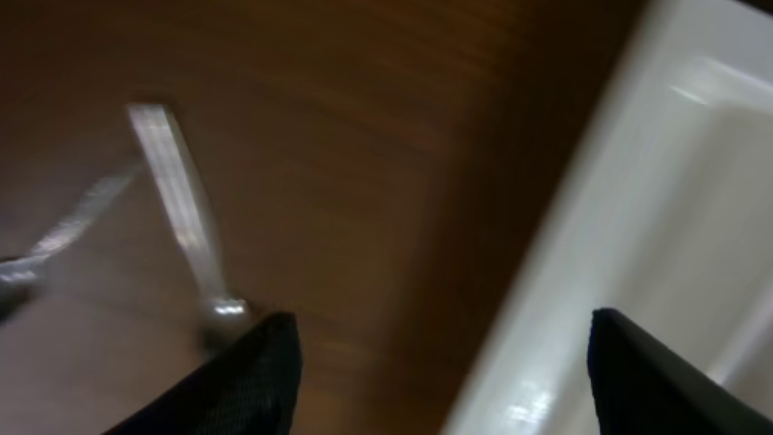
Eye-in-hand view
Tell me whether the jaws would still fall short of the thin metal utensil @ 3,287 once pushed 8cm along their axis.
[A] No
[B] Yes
[B] Yes
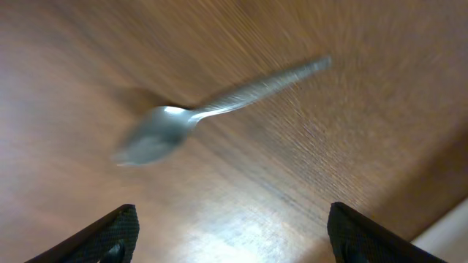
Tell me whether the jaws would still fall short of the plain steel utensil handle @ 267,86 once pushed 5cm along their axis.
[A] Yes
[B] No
[A] Yes
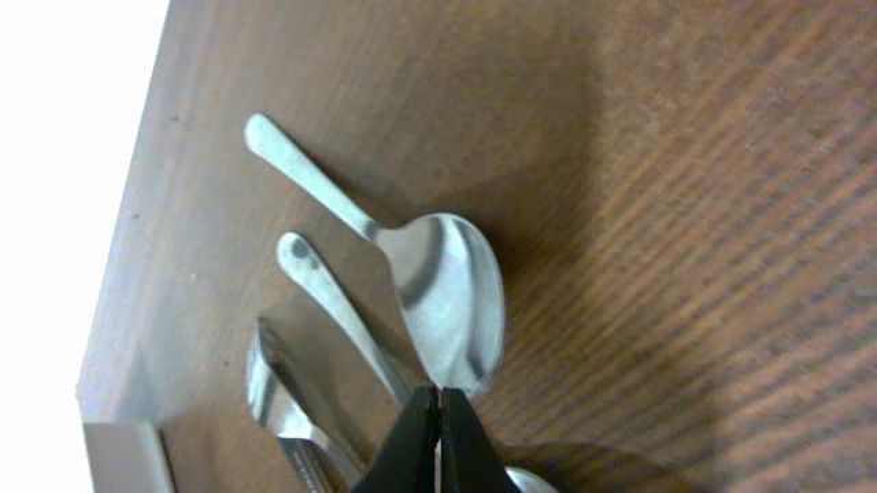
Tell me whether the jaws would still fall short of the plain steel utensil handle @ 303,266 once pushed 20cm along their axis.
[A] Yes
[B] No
[B] No
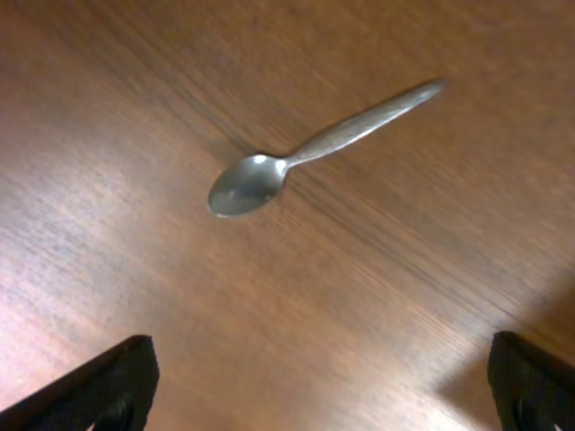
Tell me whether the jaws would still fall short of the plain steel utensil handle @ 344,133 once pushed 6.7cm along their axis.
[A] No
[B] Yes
[B] Yes
